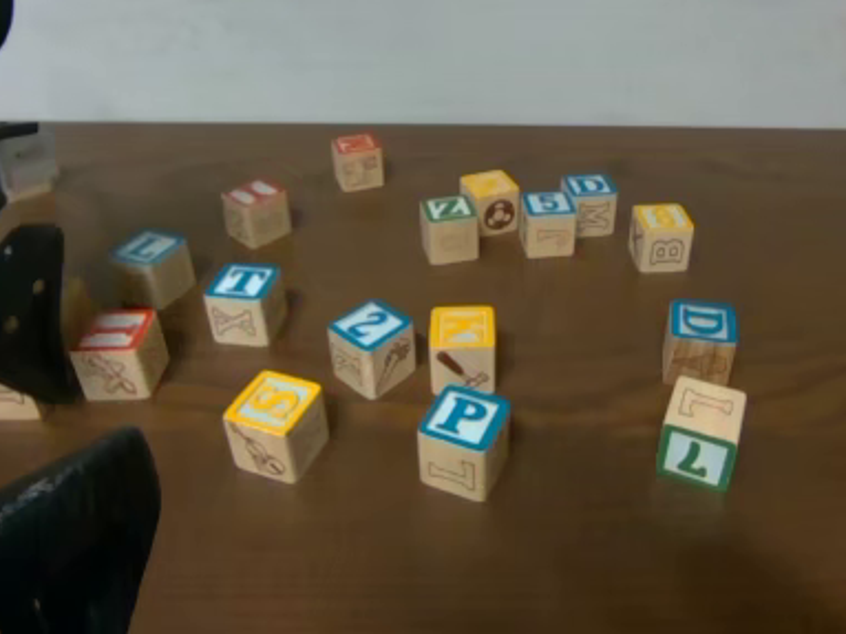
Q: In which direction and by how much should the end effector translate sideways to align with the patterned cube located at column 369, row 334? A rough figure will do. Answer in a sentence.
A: Seen from the wrist camera, the patterned cube located at column 369, row 334 is offset from the fingertips by 7 cm left.
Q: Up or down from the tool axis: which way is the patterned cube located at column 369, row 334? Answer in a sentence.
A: In gripper coordinates, the vertical direction toward the patterned cube located at column 369, row 334 is down.
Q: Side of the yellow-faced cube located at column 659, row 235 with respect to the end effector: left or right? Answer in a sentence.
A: For alignment with the yellow-faced cube located at column 659, row 235, the direction of travel is right.
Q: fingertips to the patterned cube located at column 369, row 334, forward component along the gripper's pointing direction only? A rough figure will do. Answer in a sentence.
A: The patterned cube located at column 369, row 334 lies ahead of the gripper tips, along the gripper axis, by 21 cm.
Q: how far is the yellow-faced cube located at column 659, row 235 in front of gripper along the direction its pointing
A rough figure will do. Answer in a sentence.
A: The along-axis distance from the fingertips to the yellow-faced cube located at column 659, row 235 works out to 32 cm.
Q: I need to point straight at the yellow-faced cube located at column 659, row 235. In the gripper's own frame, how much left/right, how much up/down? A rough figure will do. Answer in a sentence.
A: Aligning the claw with the yellow-faced cube located at column 659, row 235 in the tool frame takes 9 cm right and 11 cm down.
